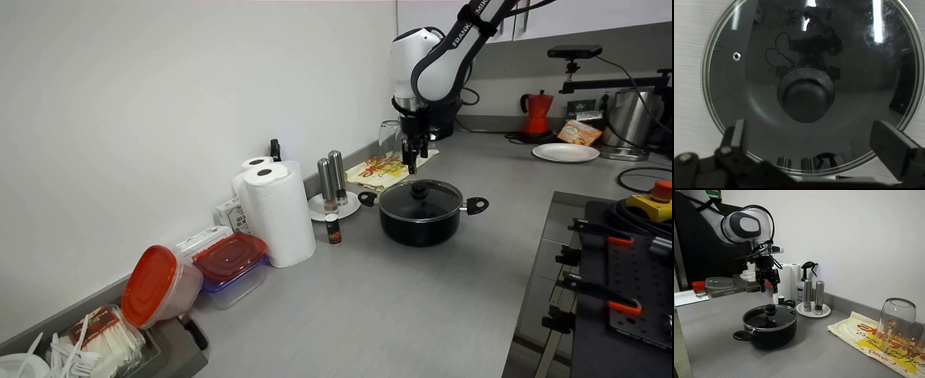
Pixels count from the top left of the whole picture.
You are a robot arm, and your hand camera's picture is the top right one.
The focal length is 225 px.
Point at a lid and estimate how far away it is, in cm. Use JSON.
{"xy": [759, 113], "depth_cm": 35.9}
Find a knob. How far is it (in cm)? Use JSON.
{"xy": [805, 99], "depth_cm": 21.4}
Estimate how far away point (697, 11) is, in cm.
36.6
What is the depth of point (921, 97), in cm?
23.8
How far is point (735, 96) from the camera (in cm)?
33.5
